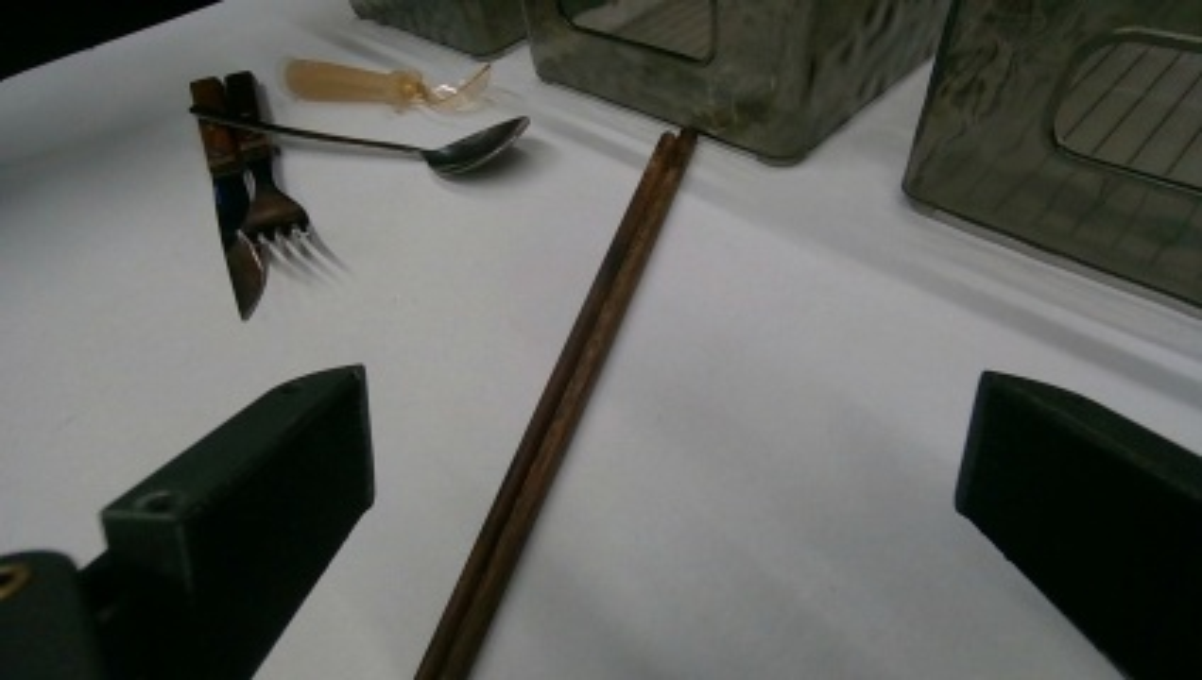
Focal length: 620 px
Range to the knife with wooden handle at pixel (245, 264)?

23.3 cm

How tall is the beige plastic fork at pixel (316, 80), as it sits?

1.5 cm

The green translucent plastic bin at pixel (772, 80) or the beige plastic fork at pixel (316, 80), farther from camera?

the beige plastic fork

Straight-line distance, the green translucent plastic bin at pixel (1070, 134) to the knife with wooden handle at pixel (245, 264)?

26.8 cm

